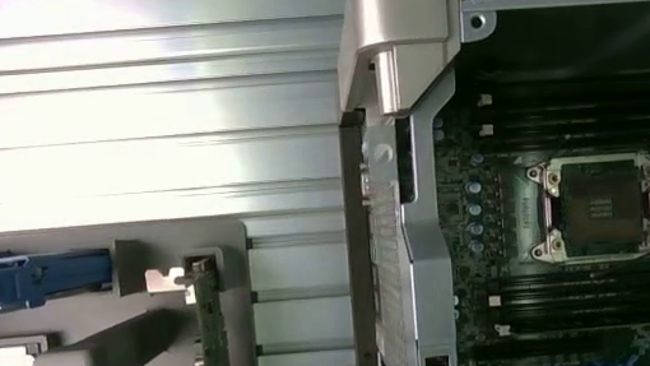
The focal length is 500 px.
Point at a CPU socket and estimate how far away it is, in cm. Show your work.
Position in the image: (600, 199)
Edge pixels: (593, 155), (599, 261)
Size in the image = √((599 - 593)² + (261 - 155)²) = 106 px
Physical size ≈ 7.5 cm
Depth = focal length × physical size / size in the image = 500 × 7.5 / 106 = 35.4 cm
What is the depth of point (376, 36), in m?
0.203
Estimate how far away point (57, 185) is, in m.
0.369
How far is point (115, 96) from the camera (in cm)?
36.7
